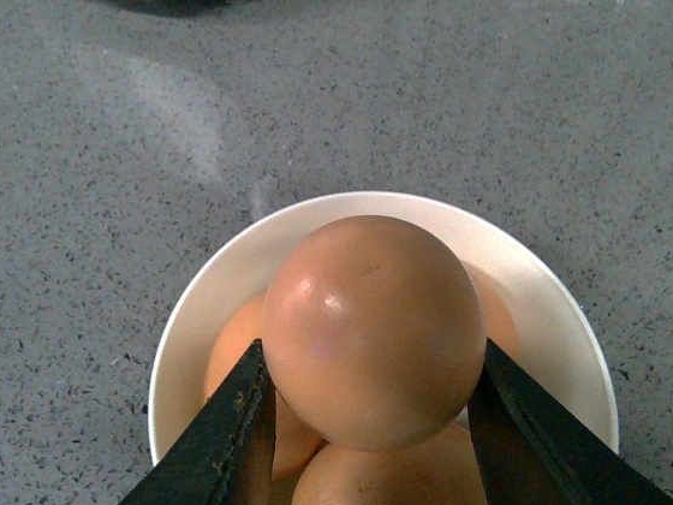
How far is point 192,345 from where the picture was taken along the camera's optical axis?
0.14 m

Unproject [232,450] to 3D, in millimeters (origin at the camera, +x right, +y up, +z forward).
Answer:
(-15, -28, 67)

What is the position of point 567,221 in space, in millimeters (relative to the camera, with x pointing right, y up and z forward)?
(98, 13, 204)

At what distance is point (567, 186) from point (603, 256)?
3.7 centimetres

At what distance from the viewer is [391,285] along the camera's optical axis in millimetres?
79

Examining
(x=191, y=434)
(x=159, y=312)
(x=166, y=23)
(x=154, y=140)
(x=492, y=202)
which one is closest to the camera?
(x=191, y=434)

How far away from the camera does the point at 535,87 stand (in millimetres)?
251

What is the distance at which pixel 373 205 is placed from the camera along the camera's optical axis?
153 mm

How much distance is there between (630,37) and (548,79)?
64 millimetres

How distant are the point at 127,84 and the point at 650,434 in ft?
0.94

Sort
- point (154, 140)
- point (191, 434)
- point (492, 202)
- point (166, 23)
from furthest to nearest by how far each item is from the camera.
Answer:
point (166, 23) > point (154, 140) > point (492, 202) > point (191, 434)

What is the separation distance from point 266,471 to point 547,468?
48 mm

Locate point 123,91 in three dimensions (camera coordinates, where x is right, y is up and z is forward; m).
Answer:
(-0.118, 0.089, 0.258)

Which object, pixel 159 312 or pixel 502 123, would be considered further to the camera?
pixel 502 123

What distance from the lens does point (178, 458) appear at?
0.07 meters

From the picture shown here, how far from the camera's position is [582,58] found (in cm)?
26.4

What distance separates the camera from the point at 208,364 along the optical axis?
0.14m

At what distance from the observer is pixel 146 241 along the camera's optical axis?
204 millimetres

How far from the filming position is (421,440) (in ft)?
0.27

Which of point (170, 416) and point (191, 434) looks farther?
point (170, 416)

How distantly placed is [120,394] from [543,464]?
0.15 m

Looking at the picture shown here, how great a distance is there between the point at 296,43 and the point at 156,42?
8.5 centimetres

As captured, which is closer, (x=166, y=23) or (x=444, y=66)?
(x=444, y=66)
